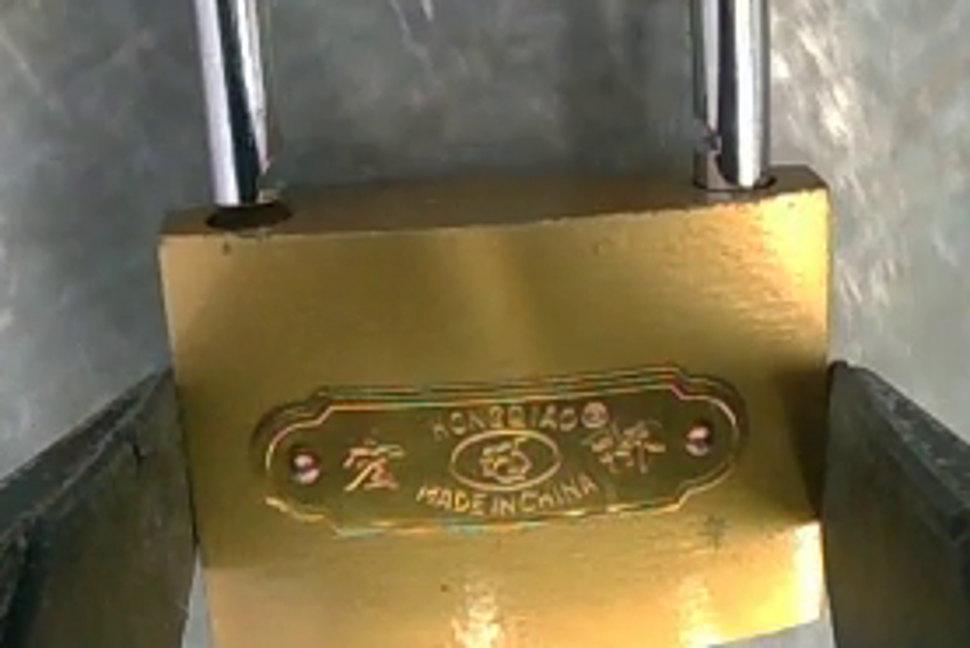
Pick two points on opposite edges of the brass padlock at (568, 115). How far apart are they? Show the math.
Real span: about 5.5 cm
Opposite edges: (208, 115), (765, 115)
Span in the image = 765 - 208 = 557 px
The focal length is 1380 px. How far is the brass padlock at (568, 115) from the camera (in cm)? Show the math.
Depth = focal length * real span / span in the image = 1380 * 5.5 / 557 = 13.6 cm
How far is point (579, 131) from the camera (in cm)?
15.1
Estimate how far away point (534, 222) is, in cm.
13.2
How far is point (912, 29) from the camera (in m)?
0.151
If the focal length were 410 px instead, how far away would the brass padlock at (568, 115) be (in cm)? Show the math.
Depth = focal length * real span / span in the image = 410 * 5.5 / 557 = 4.0 cm
